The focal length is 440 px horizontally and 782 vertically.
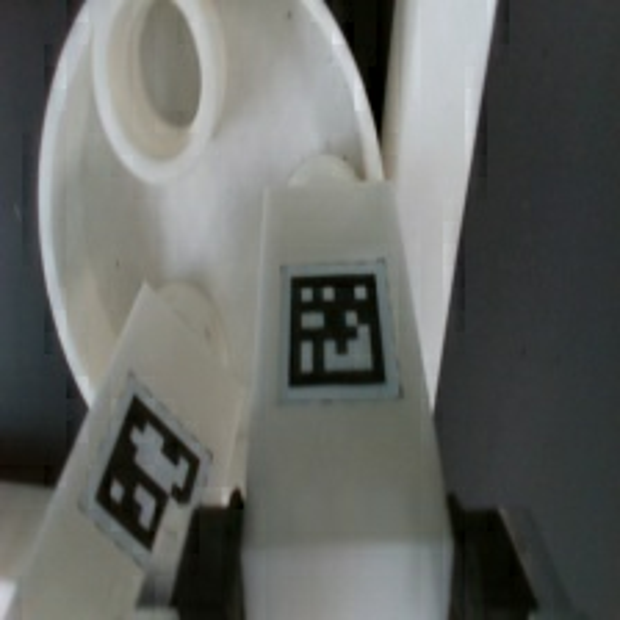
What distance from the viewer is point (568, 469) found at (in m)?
0.187

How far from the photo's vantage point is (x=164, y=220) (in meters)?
0.150

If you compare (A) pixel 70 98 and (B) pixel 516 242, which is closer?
(A) pixel 70 98

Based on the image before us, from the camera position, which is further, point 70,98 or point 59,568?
point 70,98

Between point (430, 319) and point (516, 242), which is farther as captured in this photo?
point (516, 242)

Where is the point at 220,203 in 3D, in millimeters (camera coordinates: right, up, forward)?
(-32, 19, 148)

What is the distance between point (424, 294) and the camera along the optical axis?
0.133 m

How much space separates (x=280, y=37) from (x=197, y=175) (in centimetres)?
3.8

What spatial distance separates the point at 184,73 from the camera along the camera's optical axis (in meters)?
0.139

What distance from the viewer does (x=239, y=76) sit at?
13.9 centimetres

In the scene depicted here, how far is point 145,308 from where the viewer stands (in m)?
0.128

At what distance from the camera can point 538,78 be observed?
0.486ft

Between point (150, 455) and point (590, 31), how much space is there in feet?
0.511

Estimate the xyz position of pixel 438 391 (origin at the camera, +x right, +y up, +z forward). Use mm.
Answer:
(50, -20, 176)

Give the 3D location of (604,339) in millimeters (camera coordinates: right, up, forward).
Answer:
(114, -8, 172)

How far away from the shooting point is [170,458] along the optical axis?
117mm

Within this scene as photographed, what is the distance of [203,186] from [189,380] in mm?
40

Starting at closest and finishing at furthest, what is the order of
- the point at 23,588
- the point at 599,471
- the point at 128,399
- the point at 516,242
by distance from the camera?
the point at 23,588
the point at 128,399
the point at 516,242
the point at 599,471

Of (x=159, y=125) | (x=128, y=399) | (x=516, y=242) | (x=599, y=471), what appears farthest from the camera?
(x=599, y=471)

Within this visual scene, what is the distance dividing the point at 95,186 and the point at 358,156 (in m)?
0.084

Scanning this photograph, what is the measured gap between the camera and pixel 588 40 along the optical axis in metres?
0.145

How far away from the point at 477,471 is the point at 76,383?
165 millimetres

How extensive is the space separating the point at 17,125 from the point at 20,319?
4.2 centimetres
